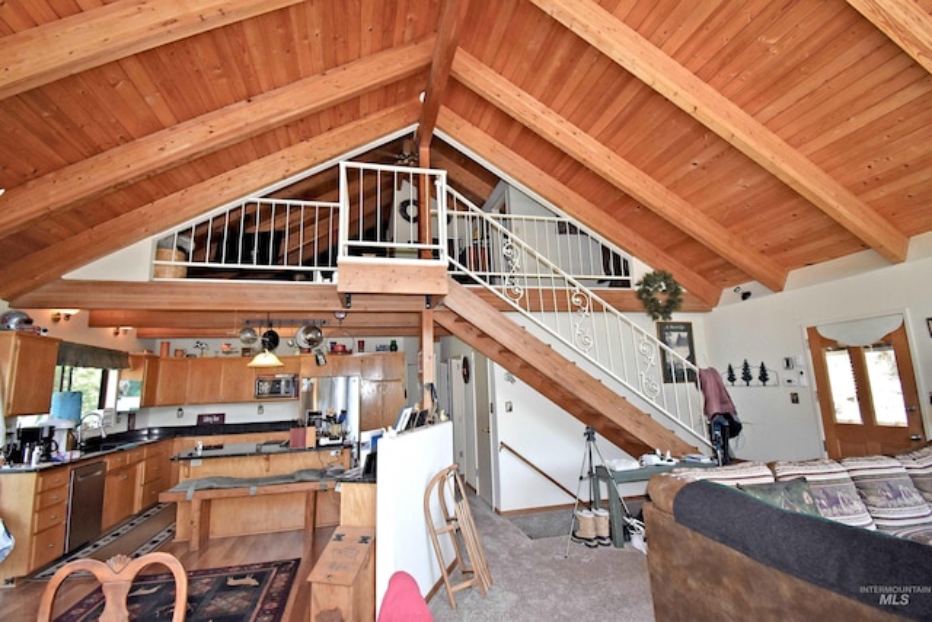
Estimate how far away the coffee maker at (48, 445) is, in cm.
428.9
